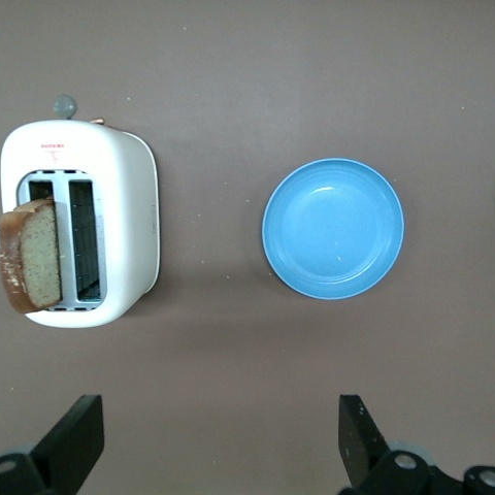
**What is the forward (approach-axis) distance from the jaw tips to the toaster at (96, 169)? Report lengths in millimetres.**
254 millimetres.

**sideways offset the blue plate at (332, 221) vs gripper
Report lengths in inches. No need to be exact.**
5 inches to the right to line up with the blue plate at (332, 221).

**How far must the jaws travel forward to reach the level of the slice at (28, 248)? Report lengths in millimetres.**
208 millimetres forward.

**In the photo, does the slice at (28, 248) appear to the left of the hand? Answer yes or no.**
Yes

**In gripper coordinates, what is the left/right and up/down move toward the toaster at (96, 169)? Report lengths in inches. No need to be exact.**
Aligning the claw with the toaster at (96, 169) in the end effector's frame takes 6 inches to the left and 5 inches up.

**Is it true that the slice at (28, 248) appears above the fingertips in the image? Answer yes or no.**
Yes.

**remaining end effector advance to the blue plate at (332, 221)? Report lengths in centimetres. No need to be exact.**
About 42 centimetres.

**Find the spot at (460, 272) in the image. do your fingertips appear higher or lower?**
The fingertips are lower in the image.

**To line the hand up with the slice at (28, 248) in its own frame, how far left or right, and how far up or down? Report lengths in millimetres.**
In the gripper's frame, pointing the fingers straight at the slice at (28, 248) calls for a shift of 193 millimetres to the left and 48 millimetres up.

